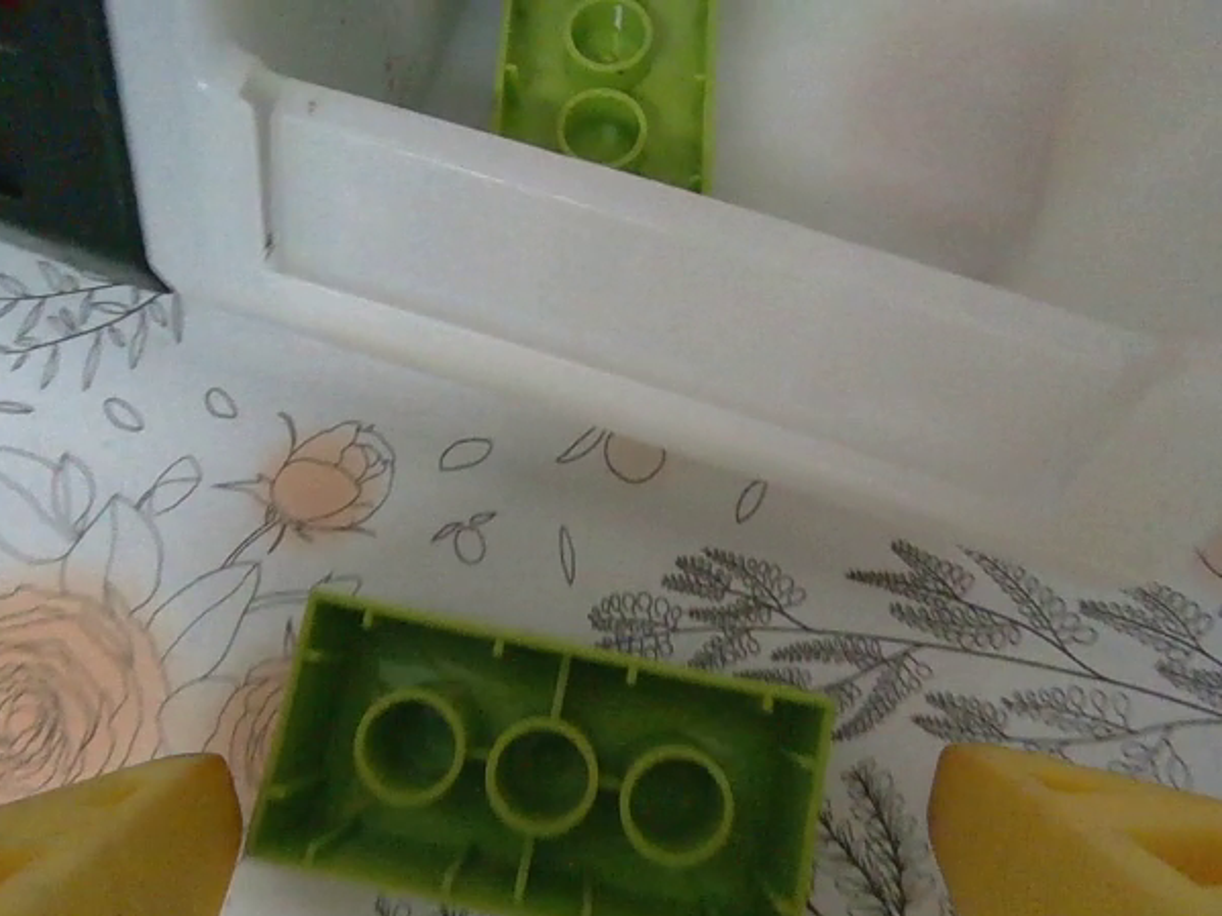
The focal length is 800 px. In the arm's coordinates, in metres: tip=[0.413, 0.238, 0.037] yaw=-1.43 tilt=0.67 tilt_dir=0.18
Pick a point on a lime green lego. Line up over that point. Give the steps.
Lime green lego: pixel (539, 776)
Spot straight below the gripper: (586, 787)
Error right in the image: about -0.007 m
Error up in the image: about 0.001 m
Image right, in the arm's axes = (cos(yaw), sin(yaw)) = (cos(-1.43), sin(-1.43)) = (0.140, -0.990)
Image up, in the arm's axes = (-sin(yaw), cos(yaw)) = (0.990, 0.140)
Move = error right * image right + error up * image up = -0.007 * (0.140, -0.990) + 0.001 * (0.990, 0.140) = (0.000, 0.007) m
Goal = tip + move = (0.413, 0.238) + (0.000, 0.007) = (0.413, 0.245) m
Distance to move = sqrt(0.000^2 + 0.007^2) = 0.007 m
Lined up to begin with (within 0.02 m)? 0.007 < 0.02, so yes
